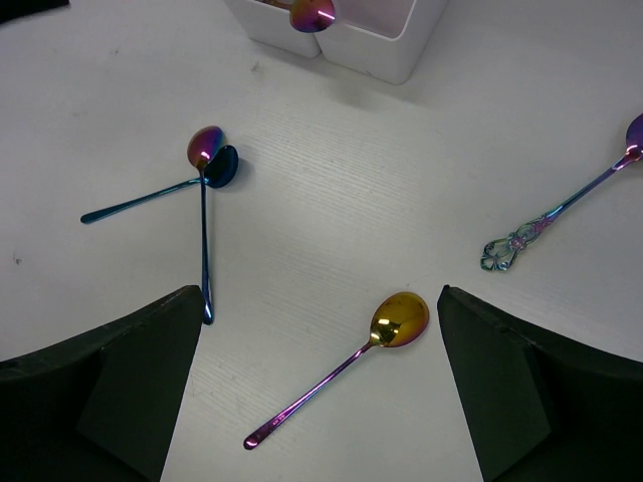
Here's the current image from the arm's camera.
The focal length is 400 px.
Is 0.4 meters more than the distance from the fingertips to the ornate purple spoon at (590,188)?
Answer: yes
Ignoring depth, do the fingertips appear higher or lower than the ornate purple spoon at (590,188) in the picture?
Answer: lower
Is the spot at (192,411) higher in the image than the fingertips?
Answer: no
